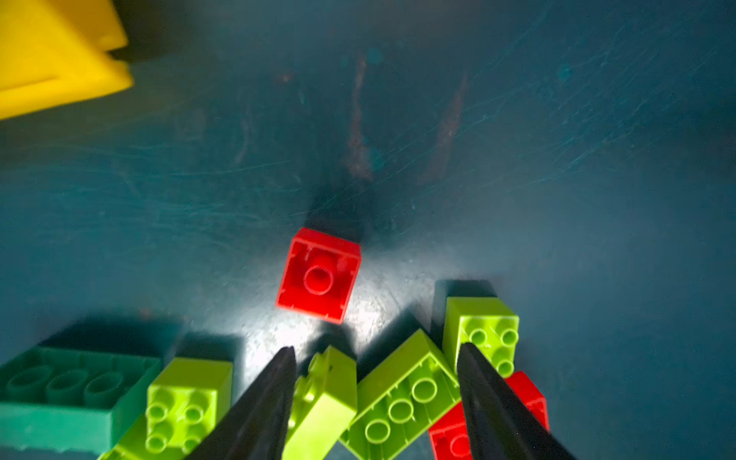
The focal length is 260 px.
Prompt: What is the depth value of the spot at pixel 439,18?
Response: It's roughly 0.127 m from the lens.

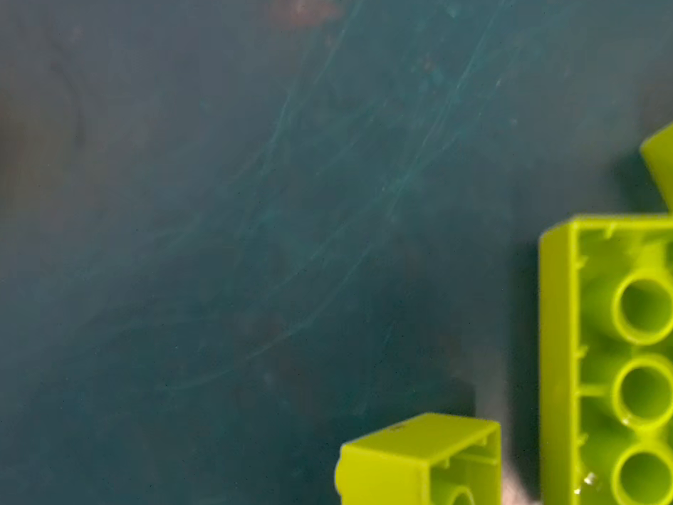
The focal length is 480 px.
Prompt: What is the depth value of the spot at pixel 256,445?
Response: It's roughly 0.116 m from the lens.

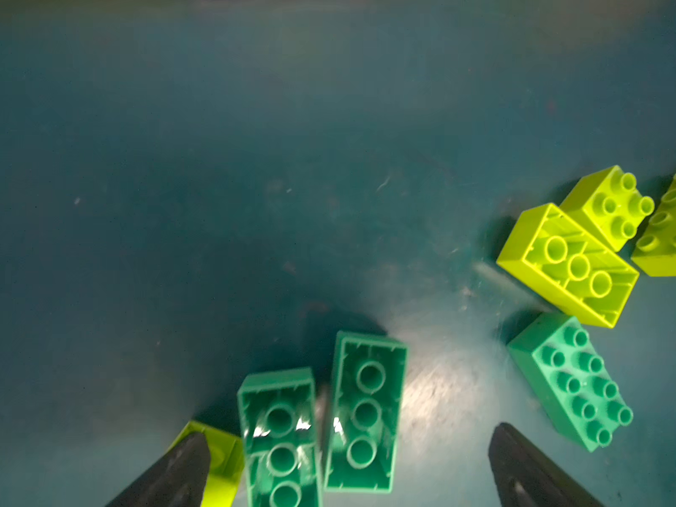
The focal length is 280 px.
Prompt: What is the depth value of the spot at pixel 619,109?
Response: It's roughly 0.174 m from the lens.

